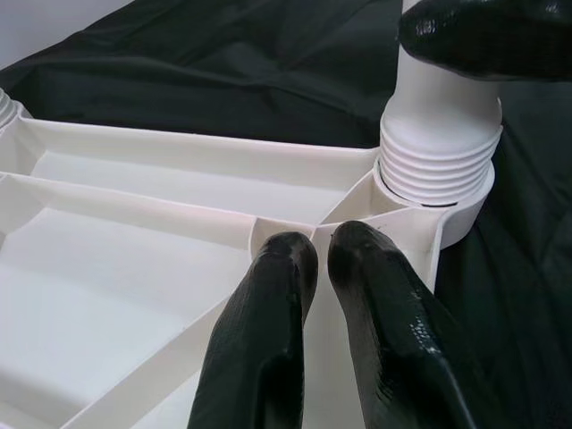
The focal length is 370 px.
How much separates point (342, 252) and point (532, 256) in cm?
14.8

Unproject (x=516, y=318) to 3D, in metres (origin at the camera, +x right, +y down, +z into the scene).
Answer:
(0.106, 0.049, 0.169)

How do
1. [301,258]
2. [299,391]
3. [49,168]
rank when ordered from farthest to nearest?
[49,168], [301,258], [299,391]

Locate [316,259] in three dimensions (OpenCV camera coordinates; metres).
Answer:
(0.008, 0.013, 0.102)

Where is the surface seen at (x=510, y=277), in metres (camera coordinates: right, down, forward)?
(0.111, 0.032, 0.180)

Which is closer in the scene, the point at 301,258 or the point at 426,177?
the point at 301,258

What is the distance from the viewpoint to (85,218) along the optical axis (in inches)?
9.97

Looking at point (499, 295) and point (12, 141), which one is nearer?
point (499, 295)

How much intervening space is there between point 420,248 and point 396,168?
0.141ft

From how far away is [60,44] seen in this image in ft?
1.54

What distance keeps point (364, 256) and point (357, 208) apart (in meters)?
0.12

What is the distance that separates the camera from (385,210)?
187mm

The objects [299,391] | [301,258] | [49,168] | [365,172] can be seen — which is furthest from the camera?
[49,168]

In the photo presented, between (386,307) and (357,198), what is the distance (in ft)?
0.43

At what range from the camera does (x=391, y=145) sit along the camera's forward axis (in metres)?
0.16

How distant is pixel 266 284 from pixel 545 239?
0.18 metres

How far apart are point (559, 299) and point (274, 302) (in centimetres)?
16.8

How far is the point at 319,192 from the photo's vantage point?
225mm

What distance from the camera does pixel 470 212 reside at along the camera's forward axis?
0.17 meters

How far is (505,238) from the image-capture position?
19.3 cm

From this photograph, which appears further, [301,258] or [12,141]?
[12,141]

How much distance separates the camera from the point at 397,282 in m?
0.07

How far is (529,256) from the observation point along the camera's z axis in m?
0.18
